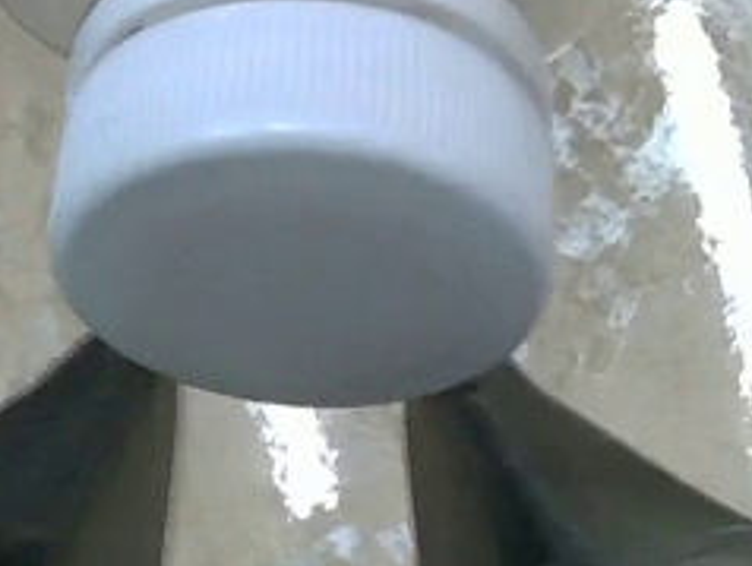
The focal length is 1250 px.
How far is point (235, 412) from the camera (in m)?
0.360
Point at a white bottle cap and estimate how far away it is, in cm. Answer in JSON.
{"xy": [308, 222], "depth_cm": 9.2}
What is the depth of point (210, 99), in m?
0.088
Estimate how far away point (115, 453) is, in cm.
9.6
